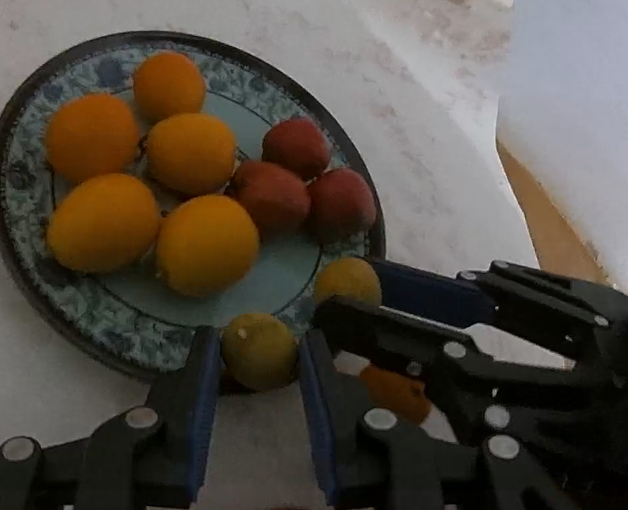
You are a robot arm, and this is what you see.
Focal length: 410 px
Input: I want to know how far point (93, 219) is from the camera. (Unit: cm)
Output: 11.0cm
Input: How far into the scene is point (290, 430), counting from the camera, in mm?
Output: 150mm
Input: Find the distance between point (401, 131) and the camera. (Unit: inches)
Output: 11.5in
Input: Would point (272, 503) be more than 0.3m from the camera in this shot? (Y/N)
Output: N
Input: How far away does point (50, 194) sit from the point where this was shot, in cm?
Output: 12.7cm
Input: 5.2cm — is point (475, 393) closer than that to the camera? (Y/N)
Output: N
